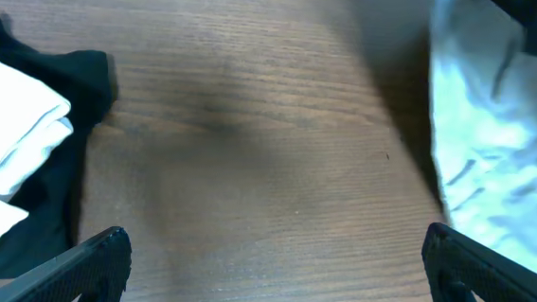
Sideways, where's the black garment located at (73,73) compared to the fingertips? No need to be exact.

0.16 metres to the left, roughly.

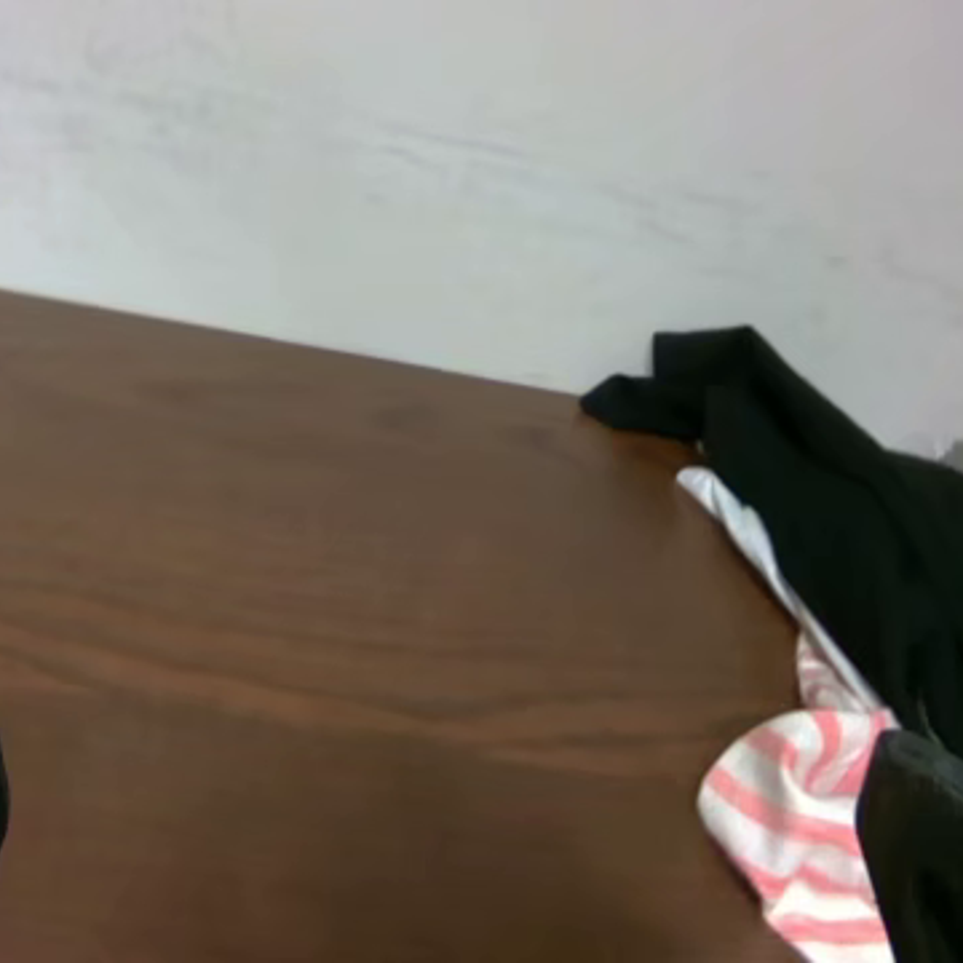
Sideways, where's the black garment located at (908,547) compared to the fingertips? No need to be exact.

0.23 metres to the right, roughly.

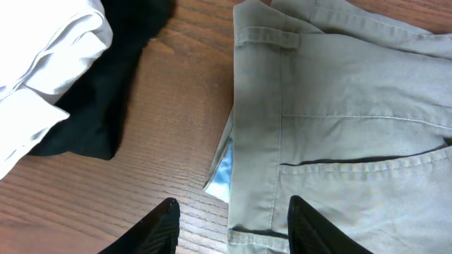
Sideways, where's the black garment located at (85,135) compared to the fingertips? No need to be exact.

0.11 metres to the left, roughly.

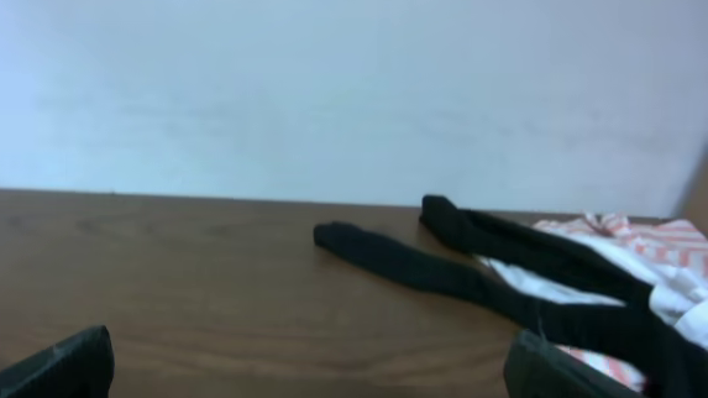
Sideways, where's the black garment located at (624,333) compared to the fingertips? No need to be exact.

0.27 metres to the right, roughly.

